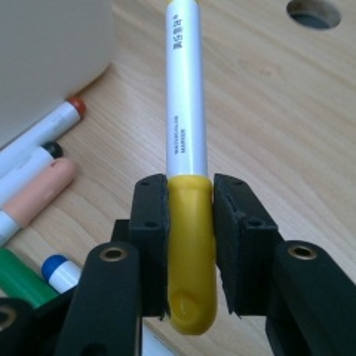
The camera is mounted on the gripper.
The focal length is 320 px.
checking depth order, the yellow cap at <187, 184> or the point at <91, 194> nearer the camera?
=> the yellow cap at <187, 184>
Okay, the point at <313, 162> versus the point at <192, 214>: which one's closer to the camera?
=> the point at <192, 214>
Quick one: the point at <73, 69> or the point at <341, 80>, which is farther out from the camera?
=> the point at <341, 80>
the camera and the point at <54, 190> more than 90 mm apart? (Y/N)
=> Y
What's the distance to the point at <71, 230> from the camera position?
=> 183 mm
